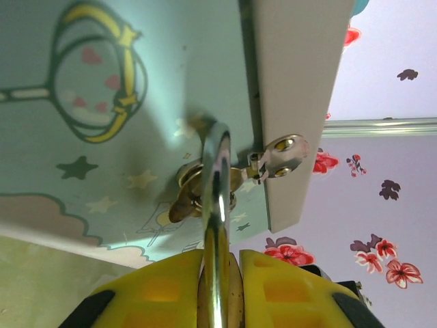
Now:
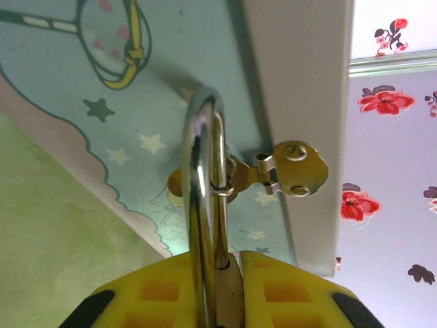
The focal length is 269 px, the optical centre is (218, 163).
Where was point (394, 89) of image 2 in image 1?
[322, 150]
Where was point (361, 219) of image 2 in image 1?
hidden
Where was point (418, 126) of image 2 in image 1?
[343, 184]
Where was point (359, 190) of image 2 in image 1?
[295, 244]
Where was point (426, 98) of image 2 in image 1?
[347, 160]
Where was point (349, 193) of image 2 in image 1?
[287, 247]
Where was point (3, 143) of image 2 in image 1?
out of view
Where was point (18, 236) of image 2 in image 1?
out of view
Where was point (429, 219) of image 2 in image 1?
[355, 271]
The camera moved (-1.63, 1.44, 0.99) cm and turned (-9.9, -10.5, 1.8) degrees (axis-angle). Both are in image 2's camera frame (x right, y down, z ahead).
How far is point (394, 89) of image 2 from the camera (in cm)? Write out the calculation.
Match in image 1: (322, 150)
Lens distortion: small
Without the rotation = (322, 150) rotated by (9.9, 10.5, -1.8) degrees = (386, 94)
Shift in x = 386 - 394 = -8 px, too small to triangulate
Depth: about 67.1 cm
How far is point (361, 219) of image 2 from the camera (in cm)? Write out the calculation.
Match in image 1: hidden, so can't triangulate
Depth: about 59.3 cm
